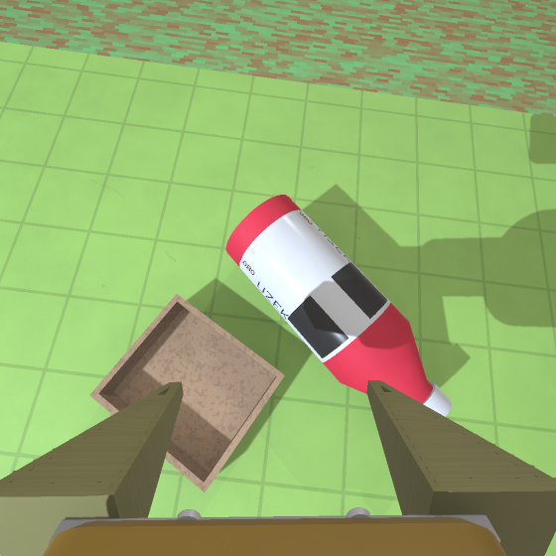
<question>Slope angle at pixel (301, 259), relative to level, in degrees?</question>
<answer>approximately 7 degrees</answer>
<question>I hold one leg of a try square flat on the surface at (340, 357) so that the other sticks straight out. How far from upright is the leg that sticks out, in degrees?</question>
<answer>approximately 53 degrees</answer>
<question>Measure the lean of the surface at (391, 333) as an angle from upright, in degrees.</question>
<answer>approximately 77 degrees</answer>
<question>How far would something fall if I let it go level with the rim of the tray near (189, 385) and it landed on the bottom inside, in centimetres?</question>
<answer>approximately 2.1 centimeters</answer>
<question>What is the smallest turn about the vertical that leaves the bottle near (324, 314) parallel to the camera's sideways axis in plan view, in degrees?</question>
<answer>approximately 49 degrees</answer>
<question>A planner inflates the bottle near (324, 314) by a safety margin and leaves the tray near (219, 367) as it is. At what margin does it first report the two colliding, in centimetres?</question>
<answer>approximately 2.3 centimeters</answer>
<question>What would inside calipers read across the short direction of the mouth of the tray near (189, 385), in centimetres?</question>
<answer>approximately 7.3 centimeters</answer>
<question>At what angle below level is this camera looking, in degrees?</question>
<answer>approximately 73 degrees</answer>
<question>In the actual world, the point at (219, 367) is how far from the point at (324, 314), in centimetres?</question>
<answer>approximately 8.8 centimeters</answer>
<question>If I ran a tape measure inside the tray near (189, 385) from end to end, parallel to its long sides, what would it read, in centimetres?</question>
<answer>approximately 8.4 centimeters</answer>
